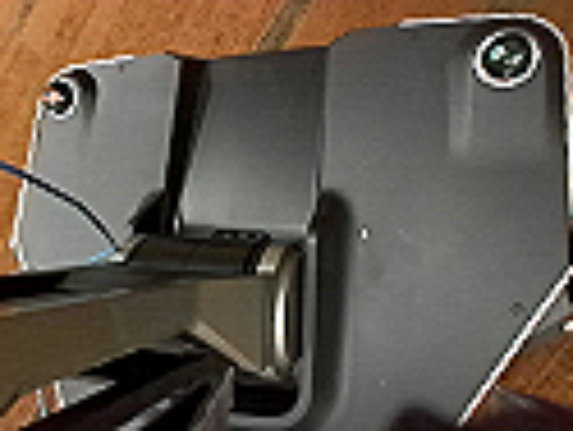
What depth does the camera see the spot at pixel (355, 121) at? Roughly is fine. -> 42 centimetres
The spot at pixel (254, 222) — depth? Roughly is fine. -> 46 centimetres
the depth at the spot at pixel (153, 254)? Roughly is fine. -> 35 centimetres
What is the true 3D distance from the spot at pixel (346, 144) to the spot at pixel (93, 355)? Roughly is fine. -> 31 centimetres
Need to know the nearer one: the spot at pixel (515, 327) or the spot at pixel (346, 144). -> the spot at pixel (515, 327)
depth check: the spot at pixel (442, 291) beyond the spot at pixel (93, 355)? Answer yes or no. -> yes
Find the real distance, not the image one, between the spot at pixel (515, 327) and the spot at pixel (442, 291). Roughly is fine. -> 6 centimetres
